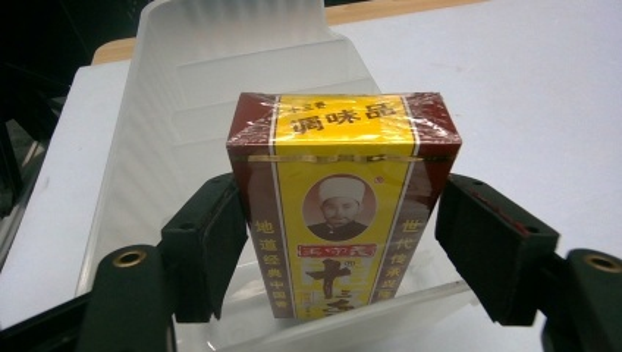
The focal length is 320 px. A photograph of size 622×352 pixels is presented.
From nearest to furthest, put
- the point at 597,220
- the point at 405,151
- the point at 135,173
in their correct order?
the point at 405,151
the point at 135,173
the point at 597,220

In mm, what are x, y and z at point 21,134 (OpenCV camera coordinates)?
(-1064, -155, 1159)

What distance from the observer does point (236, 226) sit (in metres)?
0.086

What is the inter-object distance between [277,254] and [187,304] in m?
0.038

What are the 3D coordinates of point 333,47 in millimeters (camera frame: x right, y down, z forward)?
(16, -93, 231)

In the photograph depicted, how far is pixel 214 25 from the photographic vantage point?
0.774 feet

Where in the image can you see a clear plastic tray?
[222, 75]

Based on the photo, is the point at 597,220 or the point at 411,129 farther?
the point at 597,220

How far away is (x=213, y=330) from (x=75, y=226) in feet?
0.413

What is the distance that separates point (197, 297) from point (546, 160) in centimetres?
26.4

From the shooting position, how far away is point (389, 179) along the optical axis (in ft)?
0.265

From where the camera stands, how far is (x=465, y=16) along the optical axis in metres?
0.374

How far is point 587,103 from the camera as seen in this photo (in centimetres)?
27.3

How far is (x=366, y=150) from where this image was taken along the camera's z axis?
7.5 cm

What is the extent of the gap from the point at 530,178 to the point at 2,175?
1334mm

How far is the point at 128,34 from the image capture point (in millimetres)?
1225

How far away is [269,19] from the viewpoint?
0.790ft

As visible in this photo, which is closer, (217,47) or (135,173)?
(135,173)
